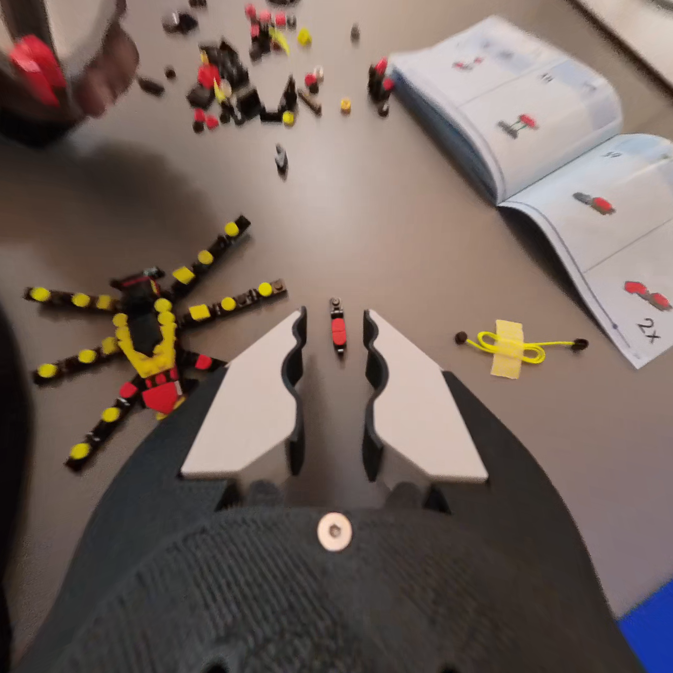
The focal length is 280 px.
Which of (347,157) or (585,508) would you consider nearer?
(585,508)

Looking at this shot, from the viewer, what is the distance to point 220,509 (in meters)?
0.057

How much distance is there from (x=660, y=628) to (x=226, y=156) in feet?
1.160

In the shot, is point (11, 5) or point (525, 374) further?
point (525, 374)

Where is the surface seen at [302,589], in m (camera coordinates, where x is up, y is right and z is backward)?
(-0.039, -0.005, -0.043)

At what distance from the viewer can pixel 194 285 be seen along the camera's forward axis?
0.593 ft

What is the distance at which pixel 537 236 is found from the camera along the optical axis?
183mm

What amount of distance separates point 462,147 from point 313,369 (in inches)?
6.94

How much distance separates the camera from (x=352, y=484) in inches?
6.15

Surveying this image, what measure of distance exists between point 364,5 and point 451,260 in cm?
23.2

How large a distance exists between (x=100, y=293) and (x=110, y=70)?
120mm

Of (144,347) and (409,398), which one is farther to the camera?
(144,347)

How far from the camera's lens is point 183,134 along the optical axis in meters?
0.209

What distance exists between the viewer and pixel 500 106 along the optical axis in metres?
0.183

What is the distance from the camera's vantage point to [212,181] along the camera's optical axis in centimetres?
19.9

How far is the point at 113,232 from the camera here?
19.3 cm

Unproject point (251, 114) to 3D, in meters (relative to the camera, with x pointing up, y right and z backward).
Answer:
(0.164, -0.063, -0.208)
